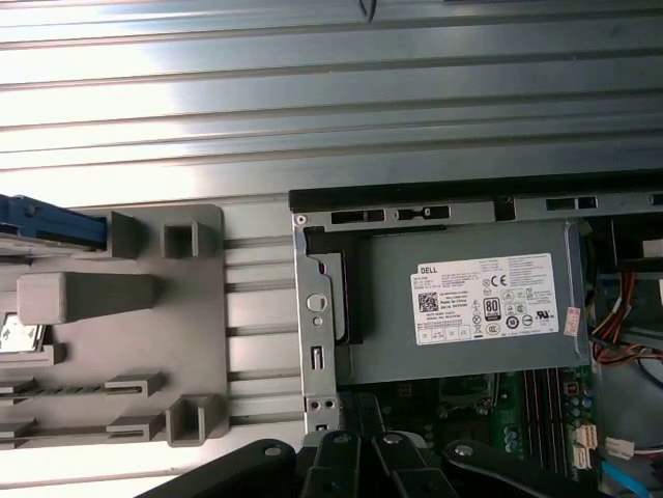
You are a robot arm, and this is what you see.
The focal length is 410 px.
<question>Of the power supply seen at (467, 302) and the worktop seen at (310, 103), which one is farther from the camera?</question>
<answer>The worktop.</answer>
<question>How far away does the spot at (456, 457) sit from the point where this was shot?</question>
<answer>10.2 centimetres.</answer>
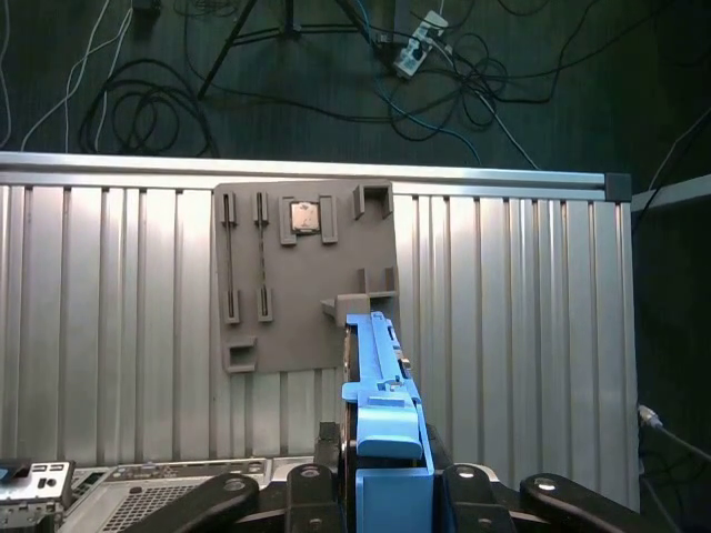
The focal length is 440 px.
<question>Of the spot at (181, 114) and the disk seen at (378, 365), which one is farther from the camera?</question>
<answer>The spot at (181, 114).</answer>
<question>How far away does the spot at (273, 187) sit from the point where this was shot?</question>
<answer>50.6 centimetres.</answer>
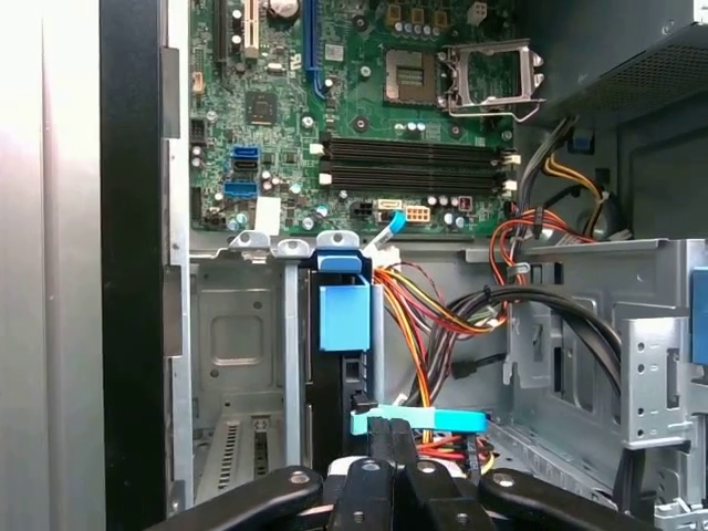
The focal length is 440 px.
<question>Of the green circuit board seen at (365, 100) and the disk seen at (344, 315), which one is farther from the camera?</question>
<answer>The green circuit board.</answer>
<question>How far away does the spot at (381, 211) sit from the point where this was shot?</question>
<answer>32.2 centimetres.</answer>
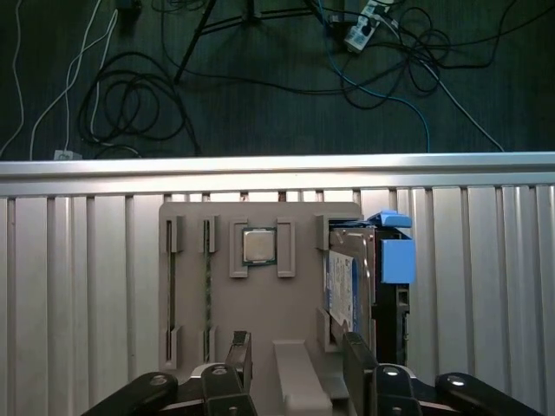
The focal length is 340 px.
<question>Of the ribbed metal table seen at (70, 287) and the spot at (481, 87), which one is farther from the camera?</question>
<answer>The spot at (481, 87).</answer>
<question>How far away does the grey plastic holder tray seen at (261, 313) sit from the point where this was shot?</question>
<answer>34.8 centimetres.</answer>
